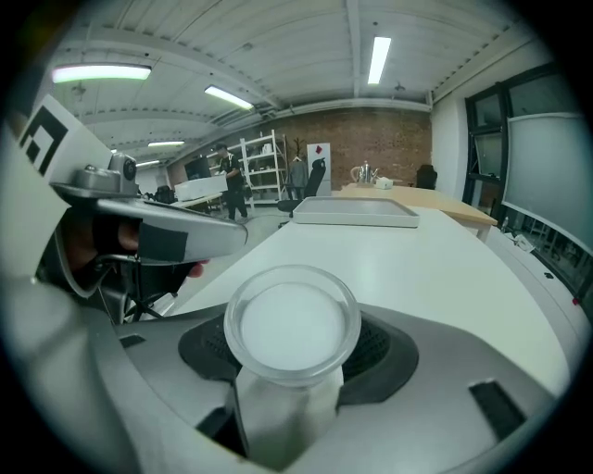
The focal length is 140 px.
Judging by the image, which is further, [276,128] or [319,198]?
[276,128]

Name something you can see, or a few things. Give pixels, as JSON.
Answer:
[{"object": "small translucent white plastic cup", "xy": [291, 327]}]

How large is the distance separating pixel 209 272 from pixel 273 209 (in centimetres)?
250.2

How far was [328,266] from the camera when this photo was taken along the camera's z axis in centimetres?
23.4

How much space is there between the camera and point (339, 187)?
11.981 ft

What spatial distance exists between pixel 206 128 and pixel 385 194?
5.524m

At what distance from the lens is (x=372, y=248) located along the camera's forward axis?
27.0cm

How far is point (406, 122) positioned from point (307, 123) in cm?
254.4

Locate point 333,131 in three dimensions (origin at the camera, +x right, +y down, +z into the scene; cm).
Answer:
(94.4, -260.6, 308.9)

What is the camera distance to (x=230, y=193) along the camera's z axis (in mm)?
2580

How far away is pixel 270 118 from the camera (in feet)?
10.733

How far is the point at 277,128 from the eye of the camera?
3452 millimetres

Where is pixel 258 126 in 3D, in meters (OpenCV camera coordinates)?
(-1.134, -3.234, 3.567)

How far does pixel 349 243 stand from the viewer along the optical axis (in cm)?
29.5

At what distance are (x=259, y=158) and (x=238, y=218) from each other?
1.964 metres

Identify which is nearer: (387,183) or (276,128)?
(387,183)

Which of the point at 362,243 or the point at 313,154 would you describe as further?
the point at 313,154

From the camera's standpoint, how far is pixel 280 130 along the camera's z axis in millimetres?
3470
